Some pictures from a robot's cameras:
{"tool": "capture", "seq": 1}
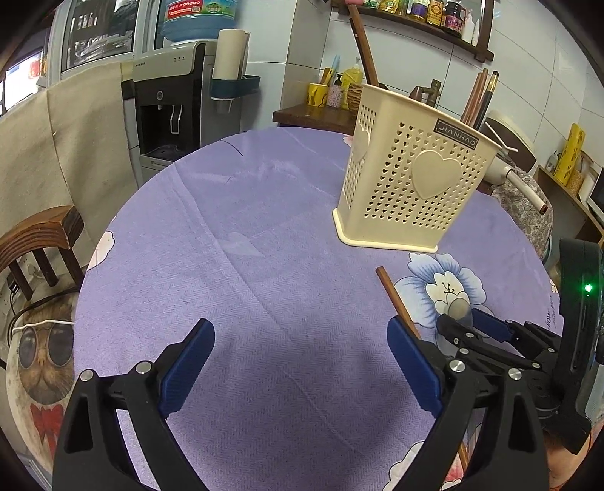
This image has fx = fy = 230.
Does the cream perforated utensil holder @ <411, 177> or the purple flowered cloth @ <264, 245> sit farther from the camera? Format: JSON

{"value": "purple flowered cloth"}

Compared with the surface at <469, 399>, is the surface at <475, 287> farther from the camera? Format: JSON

{"value": true}

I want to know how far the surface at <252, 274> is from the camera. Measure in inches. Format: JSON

{"value_in": 7.5}

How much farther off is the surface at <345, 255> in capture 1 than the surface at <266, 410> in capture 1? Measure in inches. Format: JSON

{"value_in": 4.1}

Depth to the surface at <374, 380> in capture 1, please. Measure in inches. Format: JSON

{"value_in": 5.6}

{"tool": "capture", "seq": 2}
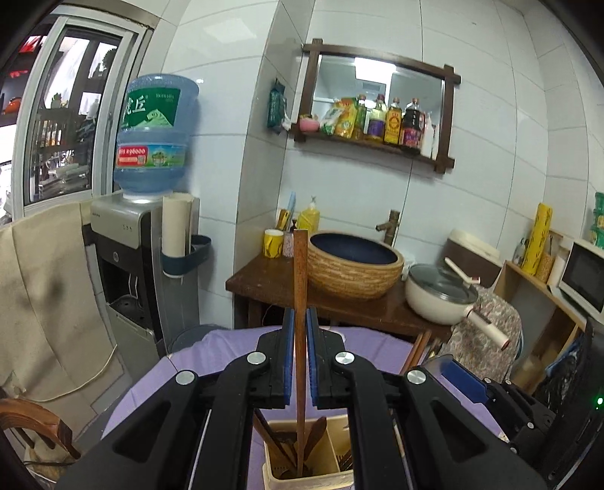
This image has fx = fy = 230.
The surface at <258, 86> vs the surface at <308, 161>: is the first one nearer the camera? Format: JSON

{"value": true}

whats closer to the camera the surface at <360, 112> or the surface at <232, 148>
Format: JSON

{"value": "surface at <232, 148>"}

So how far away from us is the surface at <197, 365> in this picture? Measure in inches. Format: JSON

{"value_in": 15.1}

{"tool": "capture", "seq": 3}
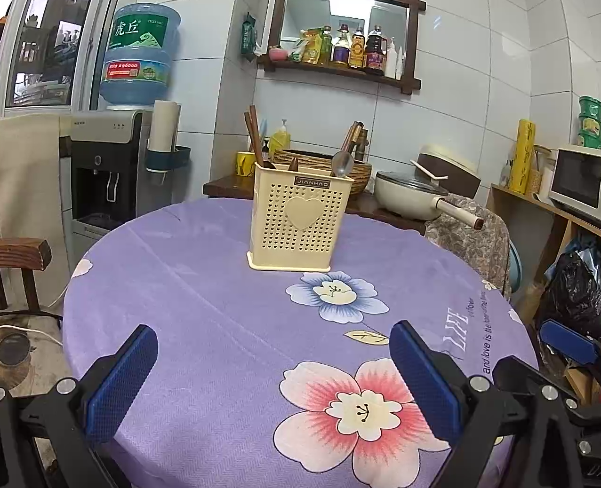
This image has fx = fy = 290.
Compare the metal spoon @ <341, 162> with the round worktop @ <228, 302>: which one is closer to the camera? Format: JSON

{"value": "round worktop"}

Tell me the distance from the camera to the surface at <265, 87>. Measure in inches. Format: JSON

{"value_in": 49.4}

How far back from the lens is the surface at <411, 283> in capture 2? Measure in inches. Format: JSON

{"value_in": 27.6}

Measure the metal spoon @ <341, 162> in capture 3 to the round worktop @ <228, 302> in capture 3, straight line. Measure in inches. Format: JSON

{"value_in": 10.9}

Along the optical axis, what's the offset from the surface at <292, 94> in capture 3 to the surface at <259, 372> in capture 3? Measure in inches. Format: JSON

{"value_in": -39.7}

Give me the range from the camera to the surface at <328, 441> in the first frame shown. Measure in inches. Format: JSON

{"value_in": 4.3}

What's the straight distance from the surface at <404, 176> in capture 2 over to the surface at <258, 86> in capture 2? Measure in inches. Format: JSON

{"value_in": 28.3}

